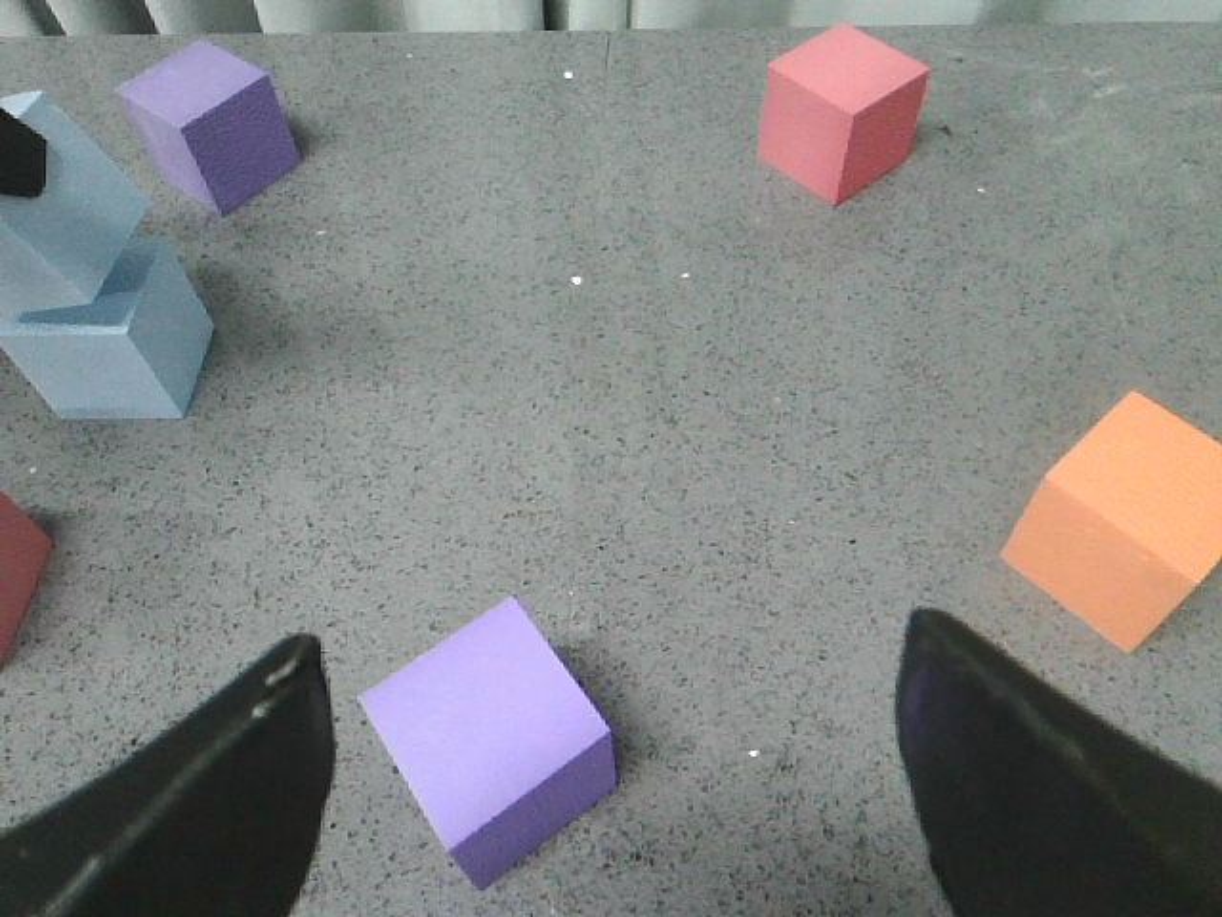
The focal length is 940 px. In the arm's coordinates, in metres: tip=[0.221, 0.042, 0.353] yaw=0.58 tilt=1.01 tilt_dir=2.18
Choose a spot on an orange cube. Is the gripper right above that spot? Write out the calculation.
Orange cube: at (1117, 535)
Where the gripper would land: below the image
Error right in the image ~ 0.165 m
Error up in the image ~ 0.128 m
Image right, in the arm's axes = (cos(yaw), sin(yaw)) = (cos(0.58), sin(0.58)) = (0.836, 0.548)
Image up, in the arm's axes = (-sin(yaw), cos(yaw)) = (-0.548, 0.836)
Move = error right * image right + error up * image up = 0.165 * (0.836, 0.548) + 0.128 * (-0.548, 0.836) = (0.068, 0.197) m
Goal = tip + move = (0.221, 0.042) + (0.068, 0.197) = (0.289, 0.239) m
Distance to move = sqrt(0.068**2 + 0.197**2) = 0.208 m
Lined up (within 0.02 m)? 0.208 >= 0.02, so no
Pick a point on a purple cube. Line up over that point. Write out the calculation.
Purple cube: at (499, 740)
Where the gripper would land: below the image
Error right in the image ~ -0.051 m
Error up in the image ~ 0.060 m
Image right, in the arm's axes = (cos(yaw), sin(yaw)) = (cos(0.58), sin(0.58)) = (0.836, 0.548)
Image up, in the arm's axes = (-sin(yaw), cos(yaw)) = (-0.548, 0.836)
Move = error right * image right + error up * image up = -0.051 * (0.836, 0.548) + 0.060 * (-0.548, 0.836) = (-0.076, 0.022) m
Goal = tip + move = (0.221, 0.042) + (-0.076, 0.022) = (0.145, 0.064) m
Distance to move = sqrt((-0.076)**2 + 0.022**2) = 0.079 m
Lined up to begin with (within 0.02 m)? 0.079 >= 0.02, so no
